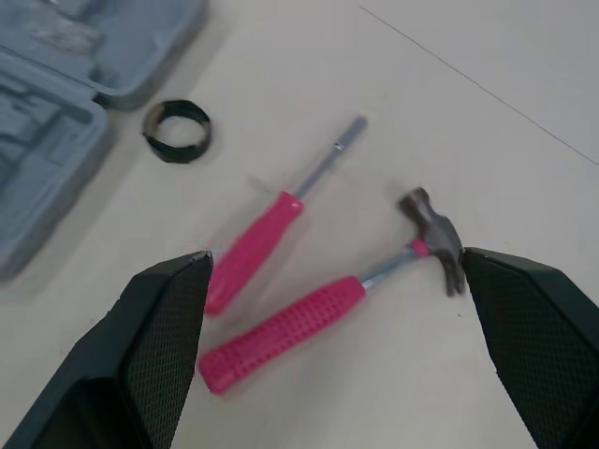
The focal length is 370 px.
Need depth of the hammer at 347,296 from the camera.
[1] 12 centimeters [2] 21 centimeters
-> 2
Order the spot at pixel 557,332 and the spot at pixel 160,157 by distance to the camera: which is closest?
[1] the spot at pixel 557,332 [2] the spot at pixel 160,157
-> 1
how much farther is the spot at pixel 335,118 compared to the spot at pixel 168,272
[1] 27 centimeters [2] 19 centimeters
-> 2
